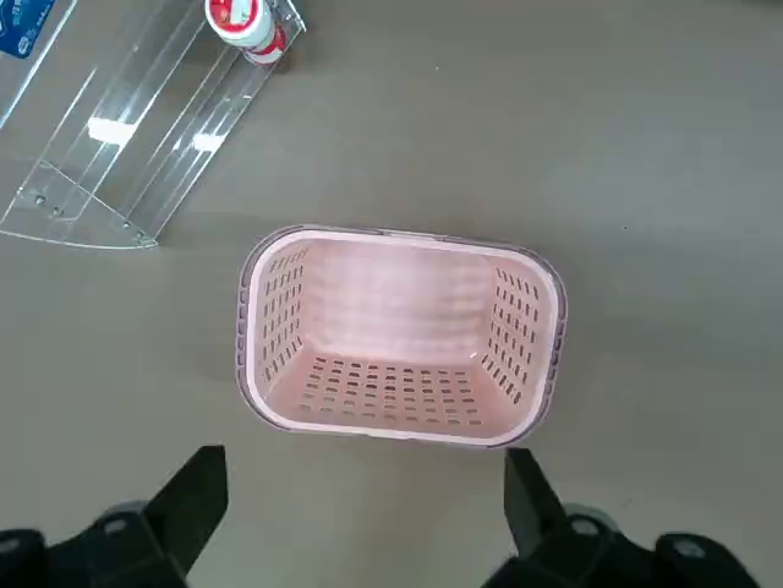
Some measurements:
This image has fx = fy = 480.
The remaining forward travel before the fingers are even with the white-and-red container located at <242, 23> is 12.0 inches.
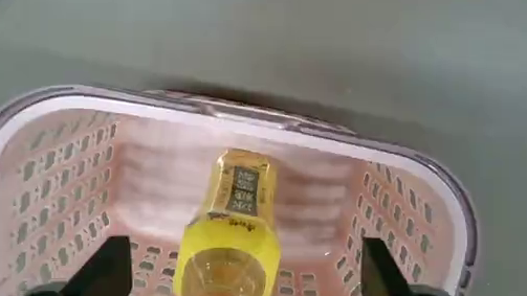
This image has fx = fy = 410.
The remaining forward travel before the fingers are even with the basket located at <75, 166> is 6.4 inches.
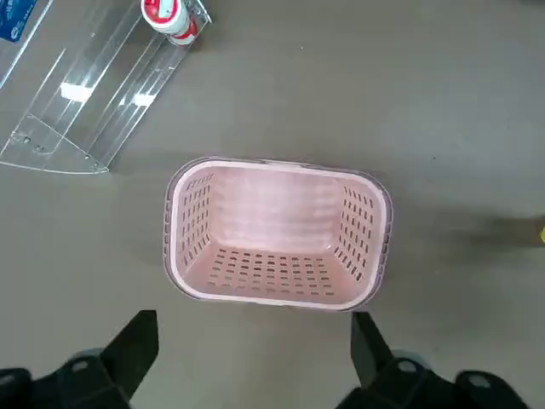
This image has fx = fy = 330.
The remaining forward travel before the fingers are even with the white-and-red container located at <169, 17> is 12.1 inches.
